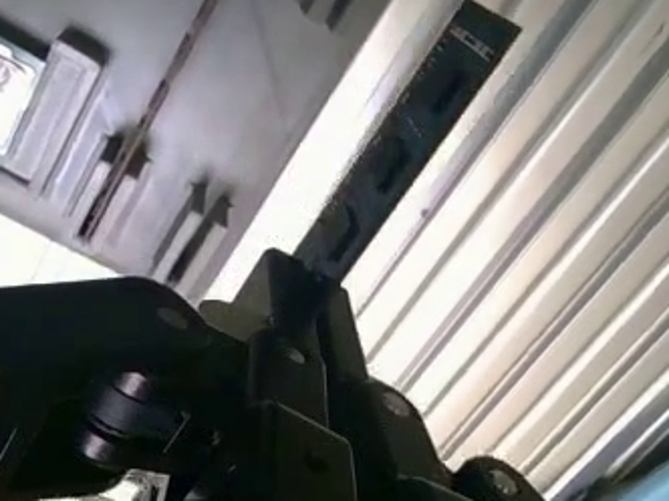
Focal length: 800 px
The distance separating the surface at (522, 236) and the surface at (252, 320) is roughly 21.9 cm.
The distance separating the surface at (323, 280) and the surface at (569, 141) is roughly 19.4 cm.
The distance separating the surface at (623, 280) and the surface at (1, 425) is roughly 30.1 cm.
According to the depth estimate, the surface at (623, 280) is 34.2 cm from the camera.
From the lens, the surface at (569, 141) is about 31.5 cm away.
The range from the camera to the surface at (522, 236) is 32.9 cm.
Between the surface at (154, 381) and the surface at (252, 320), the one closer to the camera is the surface at (154, 381).
